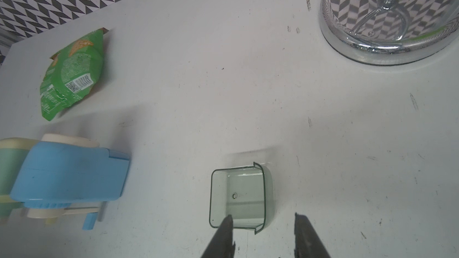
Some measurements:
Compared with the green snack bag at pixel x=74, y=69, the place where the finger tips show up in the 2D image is lower.
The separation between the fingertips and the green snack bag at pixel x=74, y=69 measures 39 centimeters.
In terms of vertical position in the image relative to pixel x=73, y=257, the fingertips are further up.
